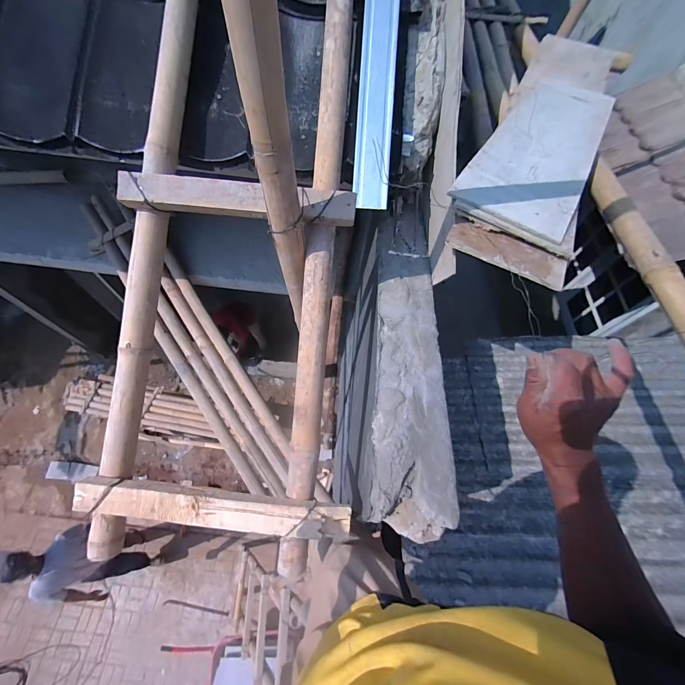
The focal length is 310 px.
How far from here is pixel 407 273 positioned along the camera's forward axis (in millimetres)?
802

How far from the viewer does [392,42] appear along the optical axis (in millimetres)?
641

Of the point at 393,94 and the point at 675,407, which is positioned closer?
the point at 393,94

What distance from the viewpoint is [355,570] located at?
0.582 m

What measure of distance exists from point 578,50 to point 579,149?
638 mm

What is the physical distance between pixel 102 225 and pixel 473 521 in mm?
2007

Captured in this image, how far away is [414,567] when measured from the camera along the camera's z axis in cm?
100.7

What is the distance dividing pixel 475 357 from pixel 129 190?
4.216 feet

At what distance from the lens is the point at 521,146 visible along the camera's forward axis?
74.8 cm

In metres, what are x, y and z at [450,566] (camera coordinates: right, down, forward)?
(0.349, 0.723, 1.013)

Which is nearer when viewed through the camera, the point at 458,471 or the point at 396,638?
the point at 396,638

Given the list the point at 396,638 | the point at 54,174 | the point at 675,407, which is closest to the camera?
the point at 396,638

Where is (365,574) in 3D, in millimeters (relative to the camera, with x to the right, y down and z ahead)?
(42, 419, 567)

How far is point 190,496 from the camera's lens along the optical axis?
1.904 ft

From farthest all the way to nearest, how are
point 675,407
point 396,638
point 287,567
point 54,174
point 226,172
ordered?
point 54,174 → point 675,407 → point 226,172 → point 287,567 → point 396,638

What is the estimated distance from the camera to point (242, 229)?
4.856ft

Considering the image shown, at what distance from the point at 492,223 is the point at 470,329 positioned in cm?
81.2

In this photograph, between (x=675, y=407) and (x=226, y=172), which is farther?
(x=675, y=407)

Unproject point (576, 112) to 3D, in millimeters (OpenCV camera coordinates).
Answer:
(637, -627, 855)

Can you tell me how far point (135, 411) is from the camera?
641 mm

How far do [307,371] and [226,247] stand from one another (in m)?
1.124

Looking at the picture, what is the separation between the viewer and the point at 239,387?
1.373 metres

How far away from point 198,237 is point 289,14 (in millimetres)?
998
